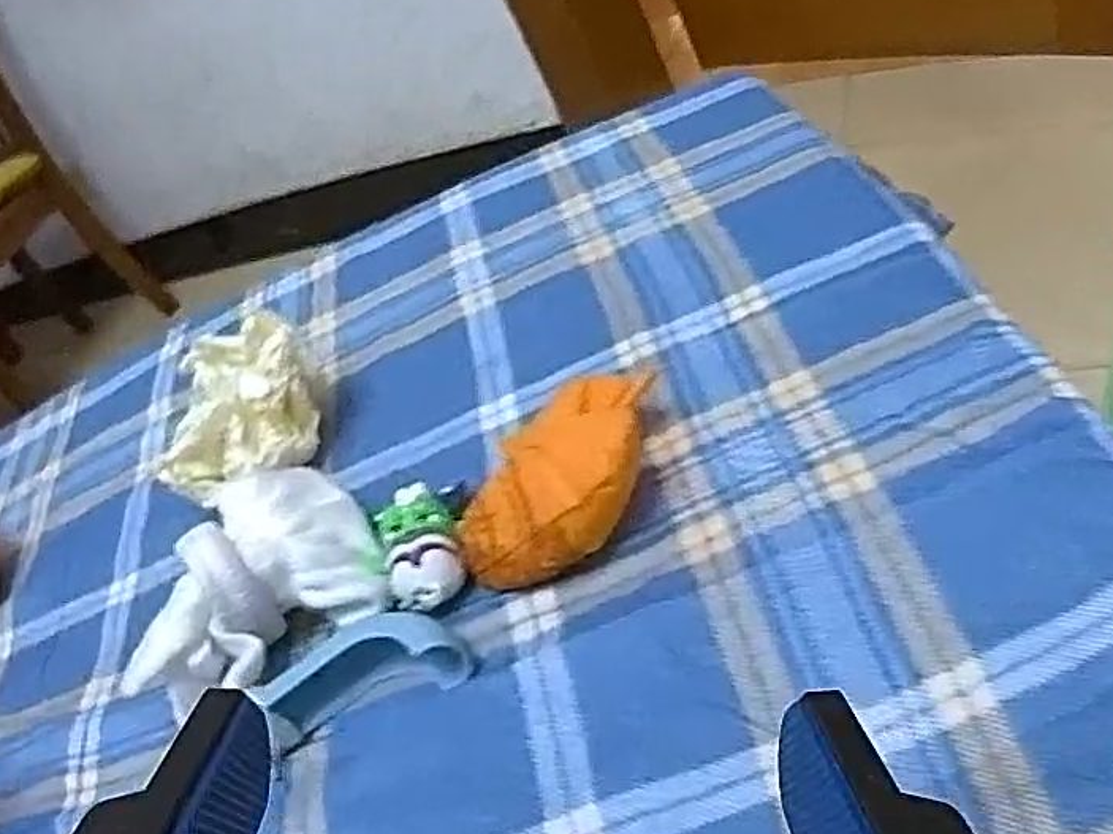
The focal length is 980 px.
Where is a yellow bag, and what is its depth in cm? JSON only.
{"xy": [550, 508], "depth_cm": 23.5}
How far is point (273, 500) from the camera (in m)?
0.269
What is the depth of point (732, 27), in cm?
158.5
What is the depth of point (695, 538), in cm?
24.1
